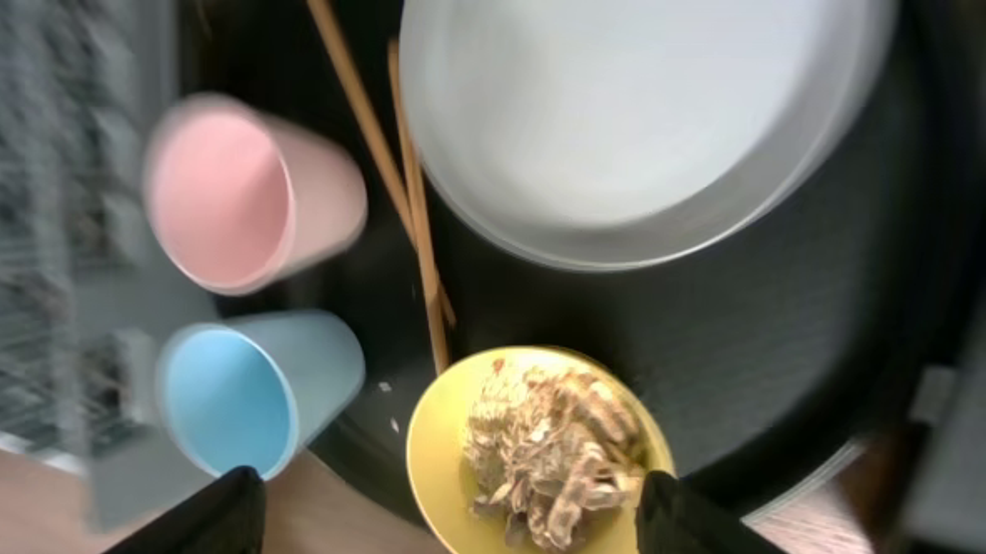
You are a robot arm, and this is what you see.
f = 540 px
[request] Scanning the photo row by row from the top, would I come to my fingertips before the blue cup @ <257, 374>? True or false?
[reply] False
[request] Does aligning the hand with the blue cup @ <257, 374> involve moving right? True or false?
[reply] False
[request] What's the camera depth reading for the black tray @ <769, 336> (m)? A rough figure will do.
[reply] 0.24
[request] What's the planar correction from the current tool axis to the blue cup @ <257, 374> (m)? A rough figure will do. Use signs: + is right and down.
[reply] [-0.10, +0.08]
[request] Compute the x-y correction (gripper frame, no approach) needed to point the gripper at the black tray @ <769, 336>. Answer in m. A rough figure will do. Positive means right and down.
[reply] [+0.14, +0.04]
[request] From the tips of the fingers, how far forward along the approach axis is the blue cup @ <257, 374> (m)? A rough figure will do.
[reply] 0.17
